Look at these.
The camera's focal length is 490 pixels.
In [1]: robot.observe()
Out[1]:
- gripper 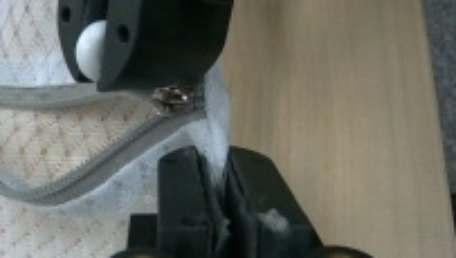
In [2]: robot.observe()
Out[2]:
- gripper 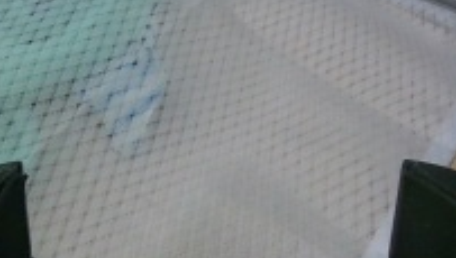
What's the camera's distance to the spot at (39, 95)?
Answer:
213 millimetres.
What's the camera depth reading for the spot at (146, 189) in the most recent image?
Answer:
206 millimetres.
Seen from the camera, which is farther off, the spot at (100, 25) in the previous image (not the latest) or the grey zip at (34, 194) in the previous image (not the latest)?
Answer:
The grey zip at (34, 194) in the previous image (not the latest).
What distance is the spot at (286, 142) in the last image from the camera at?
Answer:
236 millimetres.
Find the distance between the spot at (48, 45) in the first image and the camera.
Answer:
152 millimetres.
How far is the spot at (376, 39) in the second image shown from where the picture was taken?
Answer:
295 millimetres.
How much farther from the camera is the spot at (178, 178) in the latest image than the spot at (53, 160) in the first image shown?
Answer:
77 millimetres.
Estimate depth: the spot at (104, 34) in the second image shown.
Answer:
242 millimetres.
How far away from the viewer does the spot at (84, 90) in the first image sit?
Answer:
144 millimetres.
